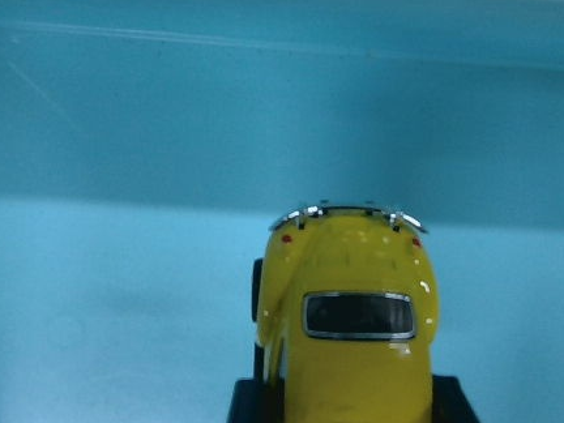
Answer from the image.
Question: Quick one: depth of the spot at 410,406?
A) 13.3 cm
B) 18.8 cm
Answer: A

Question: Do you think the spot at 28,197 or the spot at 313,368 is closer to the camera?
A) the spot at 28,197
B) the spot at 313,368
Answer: B

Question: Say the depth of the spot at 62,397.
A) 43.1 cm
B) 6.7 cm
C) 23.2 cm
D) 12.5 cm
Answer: C

